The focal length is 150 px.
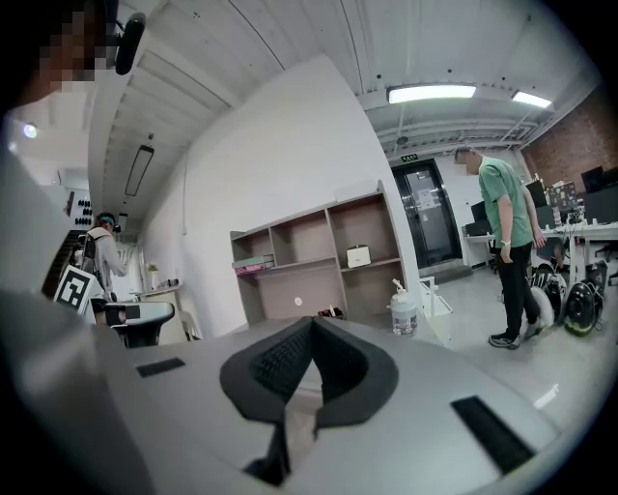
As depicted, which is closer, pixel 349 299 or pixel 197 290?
pixel 349 299

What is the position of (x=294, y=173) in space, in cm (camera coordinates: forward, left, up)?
(81.8, 10.7, 43.8)

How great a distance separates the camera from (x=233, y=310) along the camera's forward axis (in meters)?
1.022

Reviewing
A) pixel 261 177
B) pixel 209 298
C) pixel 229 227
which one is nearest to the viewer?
pixel 261 177

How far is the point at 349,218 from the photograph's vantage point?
705 mm

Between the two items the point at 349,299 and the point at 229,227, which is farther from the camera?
the point at 229,227

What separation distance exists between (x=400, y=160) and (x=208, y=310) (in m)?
4.093

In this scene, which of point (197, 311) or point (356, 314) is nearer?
point (356, 314)

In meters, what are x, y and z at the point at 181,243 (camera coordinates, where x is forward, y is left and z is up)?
(1.378, 1.535, 0.041)

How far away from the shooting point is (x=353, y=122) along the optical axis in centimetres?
68.3

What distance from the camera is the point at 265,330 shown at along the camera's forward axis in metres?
0.719

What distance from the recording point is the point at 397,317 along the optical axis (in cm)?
44.7

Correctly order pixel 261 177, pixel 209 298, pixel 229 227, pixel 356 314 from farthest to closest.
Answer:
pixel 209 298, pixel 229 227, pixel 261 177, pixel 356 314

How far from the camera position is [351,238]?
702mm

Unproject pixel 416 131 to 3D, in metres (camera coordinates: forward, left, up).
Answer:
(1.803, -1.817, 2.005)

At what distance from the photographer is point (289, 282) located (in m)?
0.827

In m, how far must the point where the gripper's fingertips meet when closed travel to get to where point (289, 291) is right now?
0.761

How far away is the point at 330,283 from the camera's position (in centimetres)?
73.5

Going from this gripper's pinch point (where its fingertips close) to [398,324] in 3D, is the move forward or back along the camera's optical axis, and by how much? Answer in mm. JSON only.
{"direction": "forward", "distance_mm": 339}

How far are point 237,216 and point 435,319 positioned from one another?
1484 millimetres

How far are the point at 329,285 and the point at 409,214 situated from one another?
323.7cm

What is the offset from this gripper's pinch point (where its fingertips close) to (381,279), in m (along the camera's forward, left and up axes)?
(0.541, -0.341, -0.105)

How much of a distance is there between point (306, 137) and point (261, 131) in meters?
0.442

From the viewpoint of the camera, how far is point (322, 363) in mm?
89

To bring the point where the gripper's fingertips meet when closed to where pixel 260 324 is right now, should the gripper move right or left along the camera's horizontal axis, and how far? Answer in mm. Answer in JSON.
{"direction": "left", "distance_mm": 313}

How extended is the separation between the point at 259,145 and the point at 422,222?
3.494 meters

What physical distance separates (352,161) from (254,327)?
3.582 feet
